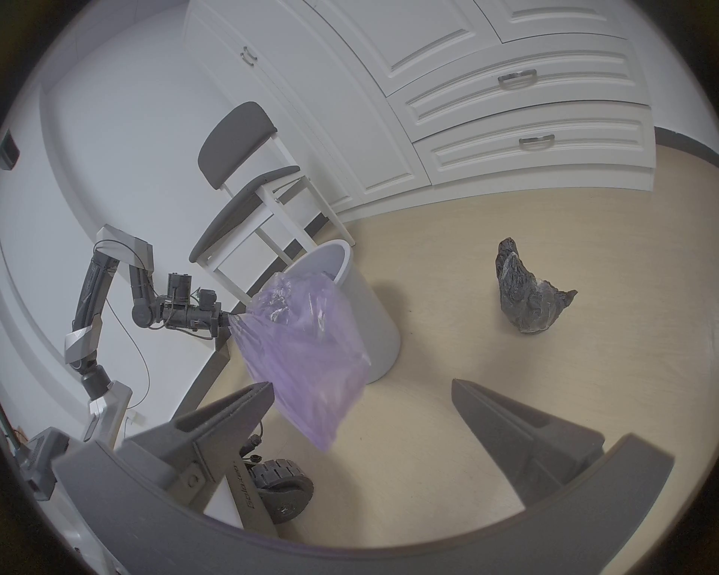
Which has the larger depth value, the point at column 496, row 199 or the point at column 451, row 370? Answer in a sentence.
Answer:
Between the point at column 496, row 199 and the point at column 451, row 370, the more distant from the lens is the point at column 496, row 199.
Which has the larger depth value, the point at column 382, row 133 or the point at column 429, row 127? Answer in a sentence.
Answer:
Between the point at column 382, row 133 and the point at column 429, row 127, the more distant from the lens is the point at column 382, row 133.
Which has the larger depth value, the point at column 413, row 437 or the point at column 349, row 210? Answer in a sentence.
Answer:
Between the point at column 413, row 437 and the point at column 349, row 210, the more distant from the lens is the point at column 349, row 210.
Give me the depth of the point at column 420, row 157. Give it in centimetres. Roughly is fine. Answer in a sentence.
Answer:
As far as I can tell, the point at column 420, row 157 is 61 cm from the camera.
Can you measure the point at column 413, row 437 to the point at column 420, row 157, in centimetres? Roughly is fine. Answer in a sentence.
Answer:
The distance separating the point at column 413, row 437 and the point at column 420, row 157 is roughly 82 cm.
